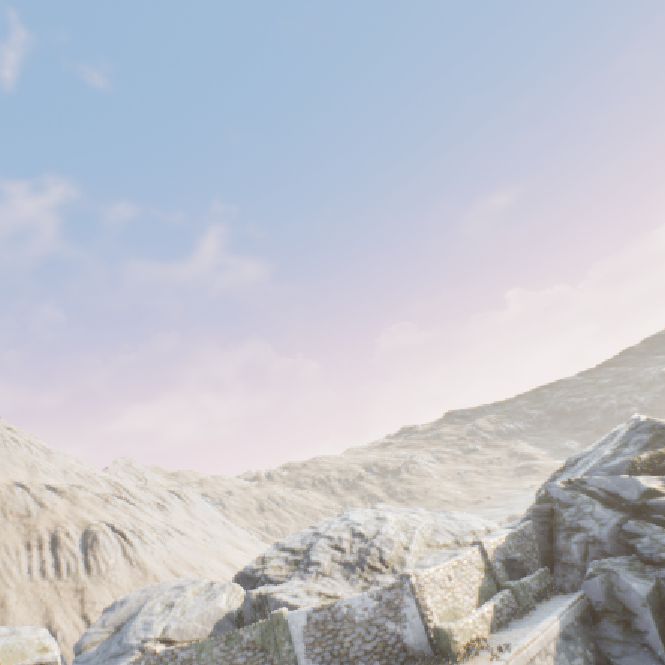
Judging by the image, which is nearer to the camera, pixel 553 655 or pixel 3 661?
pixel 553 655

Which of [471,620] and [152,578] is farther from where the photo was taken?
[152,578]

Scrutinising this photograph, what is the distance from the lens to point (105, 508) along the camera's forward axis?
58.1 m

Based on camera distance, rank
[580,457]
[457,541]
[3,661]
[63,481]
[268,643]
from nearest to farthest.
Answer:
1. [268,643]
2. [3,661]
3. [457,541]
4. [580,457]
5. [63,481]

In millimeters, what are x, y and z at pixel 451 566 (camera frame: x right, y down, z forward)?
(5239, 10809, 22546)

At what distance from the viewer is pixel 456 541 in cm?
3127

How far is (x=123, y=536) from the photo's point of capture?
2005 inches

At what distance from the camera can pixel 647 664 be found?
767 inches

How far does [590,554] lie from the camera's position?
910 inches

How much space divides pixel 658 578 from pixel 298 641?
1481 centimetres

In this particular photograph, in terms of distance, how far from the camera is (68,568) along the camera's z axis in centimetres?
4426

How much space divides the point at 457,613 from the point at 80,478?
71953 millimetres

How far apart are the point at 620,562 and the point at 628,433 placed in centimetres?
1118

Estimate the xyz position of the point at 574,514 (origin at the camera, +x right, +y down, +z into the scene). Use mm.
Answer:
(11551, 8976, 24805)

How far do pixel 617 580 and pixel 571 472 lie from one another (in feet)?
41.0

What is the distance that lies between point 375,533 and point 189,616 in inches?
487

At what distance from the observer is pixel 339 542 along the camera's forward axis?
99.7 ft

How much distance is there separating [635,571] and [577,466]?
476 inches

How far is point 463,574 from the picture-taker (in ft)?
75.0

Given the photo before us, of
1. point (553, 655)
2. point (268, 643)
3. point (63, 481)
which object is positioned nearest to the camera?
point (553, 655)

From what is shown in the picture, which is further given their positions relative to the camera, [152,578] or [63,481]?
[63,481]

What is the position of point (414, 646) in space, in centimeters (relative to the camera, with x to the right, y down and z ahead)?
(310, 1265, 1950)

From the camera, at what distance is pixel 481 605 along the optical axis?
74.2 feet
